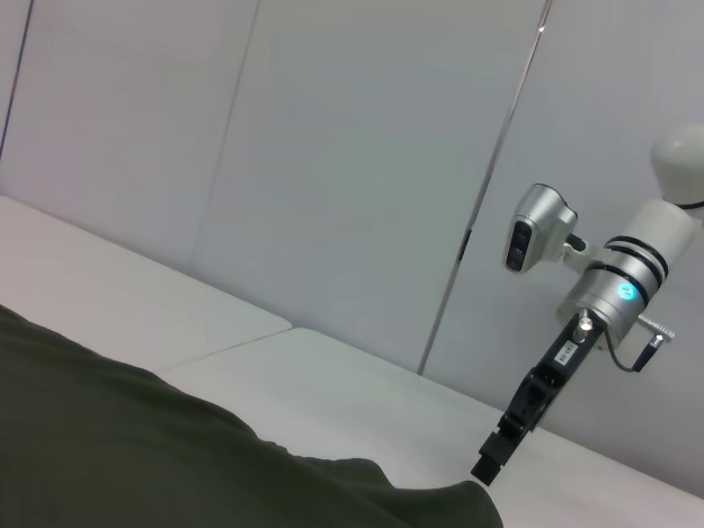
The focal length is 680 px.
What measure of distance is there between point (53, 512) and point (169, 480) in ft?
0.28

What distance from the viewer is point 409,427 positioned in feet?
2.34

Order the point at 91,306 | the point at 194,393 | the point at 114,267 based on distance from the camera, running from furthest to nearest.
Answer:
the point at 114,267, the point at 91,306, the point at 194,393

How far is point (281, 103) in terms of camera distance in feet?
3.09

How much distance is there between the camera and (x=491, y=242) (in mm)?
858

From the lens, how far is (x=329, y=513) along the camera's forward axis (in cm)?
49.4

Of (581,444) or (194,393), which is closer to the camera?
(194,393)

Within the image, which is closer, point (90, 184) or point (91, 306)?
point (91, 306)

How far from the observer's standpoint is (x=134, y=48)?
1010 millimetres

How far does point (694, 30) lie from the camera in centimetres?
76.4

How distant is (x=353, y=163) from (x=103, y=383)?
45.5 cm

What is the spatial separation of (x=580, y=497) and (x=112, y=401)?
450 millimetres

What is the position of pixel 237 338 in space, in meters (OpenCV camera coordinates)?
(-0.136, 0.088, 0.812)

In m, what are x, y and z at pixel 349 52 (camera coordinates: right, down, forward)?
(-0.003, -0.277, 0.902)

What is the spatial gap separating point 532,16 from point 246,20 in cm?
38.2

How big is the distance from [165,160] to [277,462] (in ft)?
1.99

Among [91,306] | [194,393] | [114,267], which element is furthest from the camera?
[114,267]

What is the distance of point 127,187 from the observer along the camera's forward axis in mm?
1035

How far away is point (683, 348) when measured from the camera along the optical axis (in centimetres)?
79.4

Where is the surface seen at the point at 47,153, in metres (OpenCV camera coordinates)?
(-0.474, -0.172, 1.075)

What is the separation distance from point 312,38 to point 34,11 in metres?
0.46

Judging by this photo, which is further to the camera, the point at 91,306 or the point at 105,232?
the point at 105,232

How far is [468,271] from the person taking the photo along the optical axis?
870 millimetres
